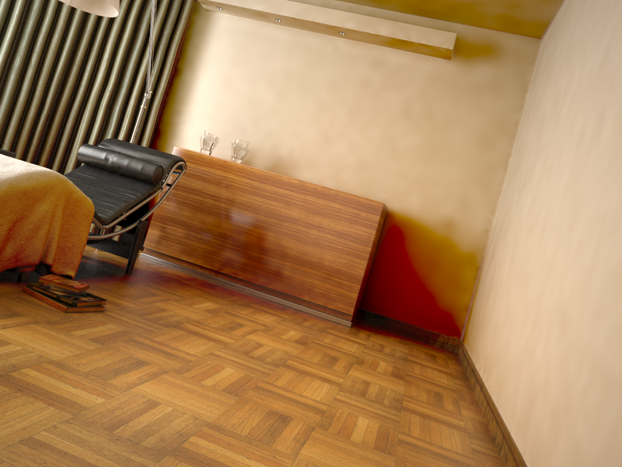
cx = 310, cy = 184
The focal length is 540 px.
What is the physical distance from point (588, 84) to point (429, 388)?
157 centimetres

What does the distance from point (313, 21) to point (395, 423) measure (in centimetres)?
320

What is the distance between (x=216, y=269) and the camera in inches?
156

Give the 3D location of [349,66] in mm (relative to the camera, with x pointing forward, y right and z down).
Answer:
(4425, 318, -977)

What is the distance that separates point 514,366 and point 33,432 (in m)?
1.69

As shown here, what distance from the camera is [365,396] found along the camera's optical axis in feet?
7.17

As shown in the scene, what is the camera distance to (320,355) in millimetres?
2656

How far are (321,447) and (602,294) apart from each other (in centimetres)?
88

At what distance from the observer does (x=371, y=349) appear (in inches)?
125

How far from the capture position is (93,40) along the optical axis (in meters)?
4.24

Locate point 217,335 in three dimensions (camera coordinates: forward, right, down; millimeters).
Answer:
(2448, -428, 687)

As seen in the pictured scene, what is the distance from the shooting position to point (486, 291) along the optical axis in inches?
134

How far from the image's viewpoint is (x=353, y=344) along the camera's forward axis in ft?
10.4

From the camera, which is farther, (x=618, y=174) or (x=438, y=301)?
(x=438, y=301)

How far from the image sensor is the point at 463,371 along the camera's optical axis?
3.32 m

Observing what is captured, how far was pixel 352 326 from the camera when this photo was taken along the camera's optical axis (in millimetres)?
3784

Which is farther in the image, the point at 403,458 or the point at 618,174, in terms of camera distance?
the point at 403,458

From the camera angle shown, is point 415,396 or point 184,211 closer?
point 415,396

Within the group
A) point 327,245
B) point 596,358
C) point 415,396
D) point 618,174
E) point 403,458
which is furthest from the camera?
point 327,245

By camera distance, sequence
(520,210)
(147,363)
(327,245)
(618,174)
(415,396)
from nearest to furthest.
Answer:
(618,174) → (147,363) → (415,396) → (520,210) → (327,245)

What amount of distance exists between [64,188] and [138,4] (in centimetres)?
234

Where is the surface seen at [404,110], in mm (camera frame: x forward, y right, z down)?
(4285, 750, -597)

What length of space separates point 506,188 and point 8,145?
3.62 metres
